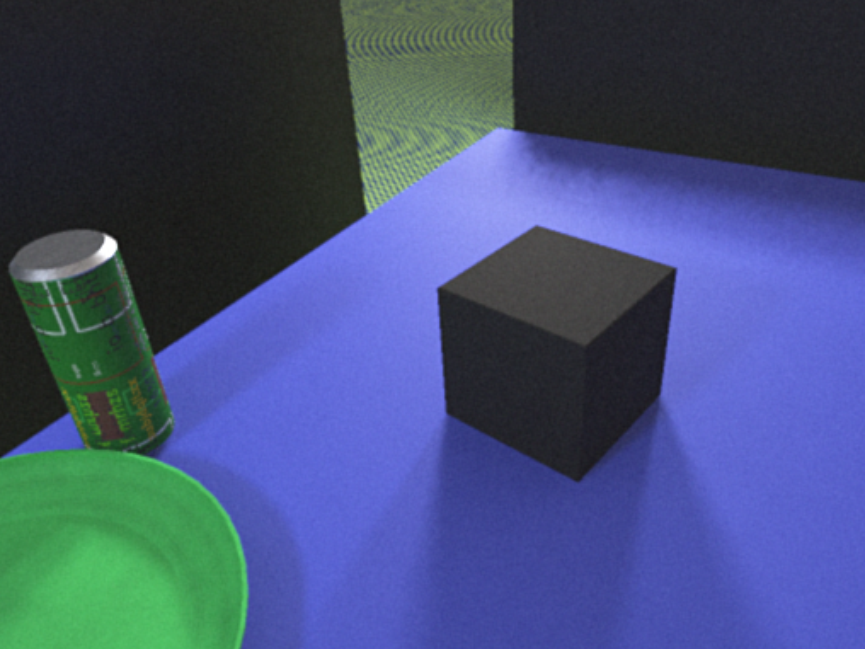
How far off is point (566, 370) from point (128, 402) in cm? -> Approximately 25 centimetres
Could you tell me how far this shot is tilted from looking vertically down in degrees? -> Approximately 56 degrees
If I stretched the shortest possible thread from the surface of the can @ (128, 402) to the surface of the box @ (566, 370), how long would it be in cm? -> Approximately 17 centimetres
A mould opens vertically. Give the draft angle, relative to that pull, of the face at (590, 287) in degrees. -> Approximately 90 degrees
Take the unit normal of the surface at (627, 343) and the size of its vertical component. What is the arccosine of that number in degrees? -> Approximately 90 degrees
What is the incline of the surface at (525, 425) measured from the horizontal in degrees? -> Approximately 90 degrees
